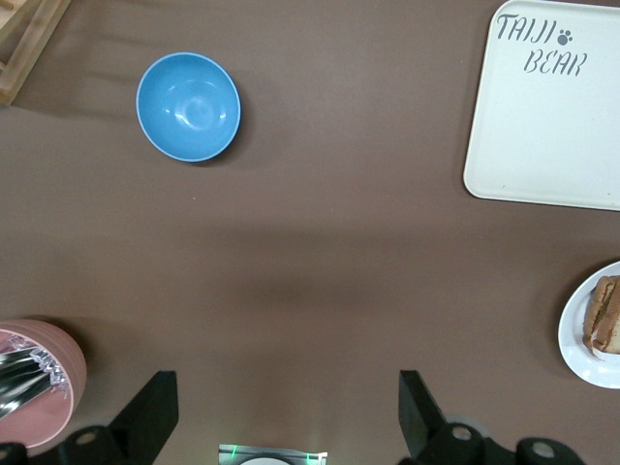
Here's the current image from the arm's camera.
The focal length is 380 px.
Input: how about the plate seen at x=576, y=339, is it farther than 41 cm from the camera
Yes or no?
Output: yes
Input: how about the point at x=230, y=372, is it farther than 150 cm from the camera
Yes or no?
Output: no
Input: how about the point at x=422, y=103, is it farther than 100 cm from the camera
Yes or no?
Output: no
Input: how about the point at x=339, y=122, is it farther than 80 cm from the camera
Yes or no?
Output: no
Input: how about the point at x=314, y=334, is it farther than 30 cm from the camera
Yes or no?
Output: yes
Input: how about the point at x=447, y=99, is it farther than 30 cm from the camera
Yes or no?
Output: yes
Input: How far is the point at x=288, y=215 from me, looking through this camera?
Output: 57.0 cm
